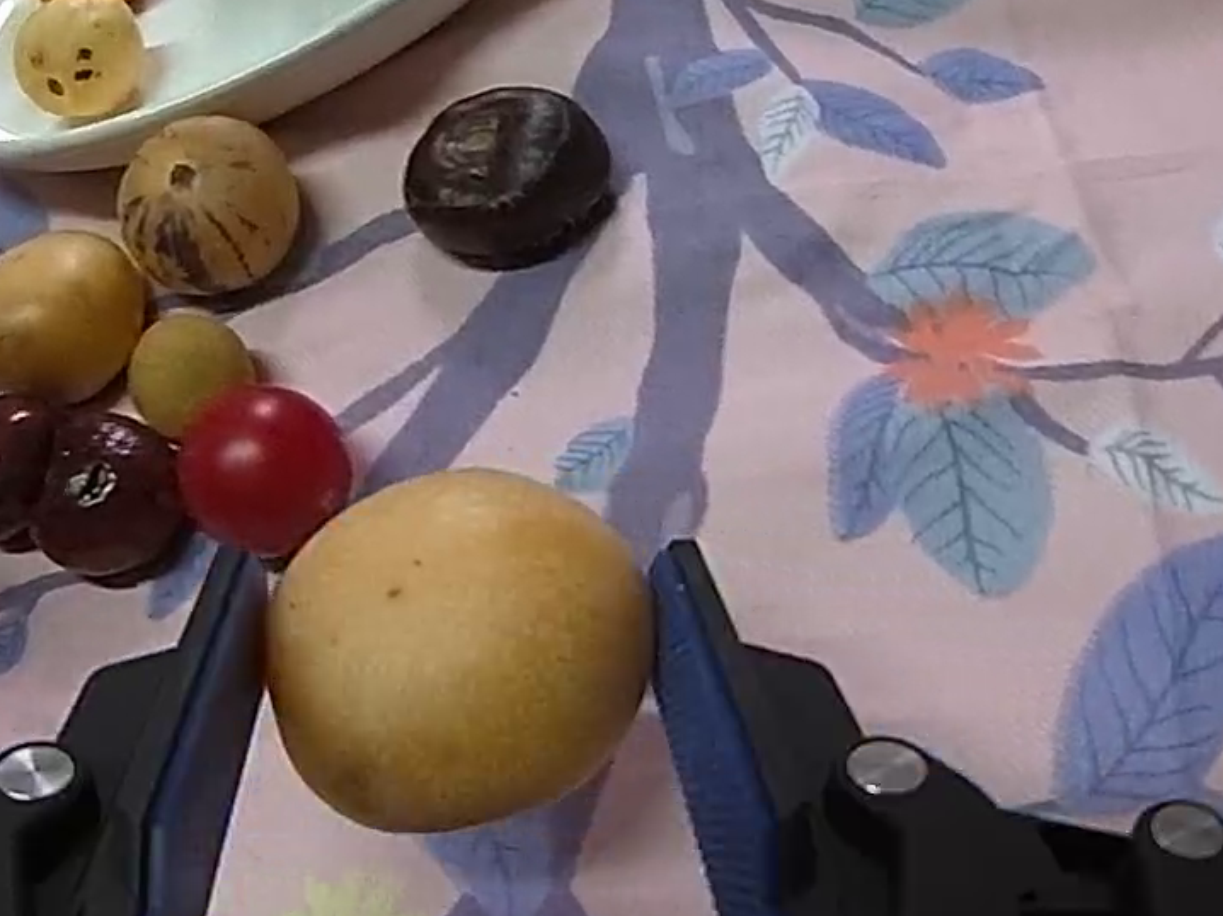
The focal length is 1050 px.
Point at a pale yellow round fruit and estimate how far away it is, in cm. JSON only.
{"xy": [464, 627], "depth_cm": 10.3}
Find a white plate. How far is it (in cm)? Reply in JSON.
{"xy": [246, 28], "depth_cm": 30.8}
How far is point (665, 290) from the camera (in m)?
0.202
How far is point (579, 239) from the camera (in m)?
0.219
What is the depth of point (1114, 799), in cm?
11.4
